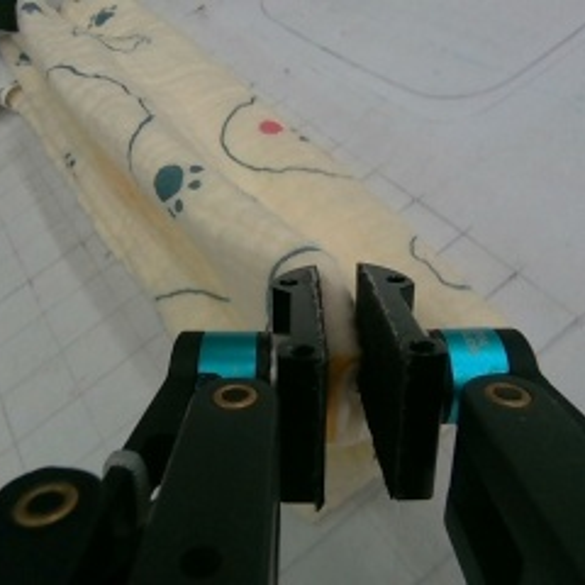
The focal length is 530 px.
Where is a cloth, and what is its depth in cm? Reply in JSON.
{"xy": [223, 203], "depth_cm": 14.7}
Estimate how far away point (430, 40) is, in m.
0.205
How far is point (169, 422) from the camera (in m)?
0.074
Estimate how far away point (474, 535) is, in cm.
6.6
